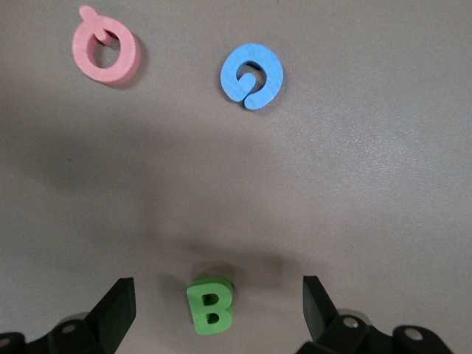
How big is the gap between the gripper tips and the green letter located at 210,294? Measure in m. 0.009 m.
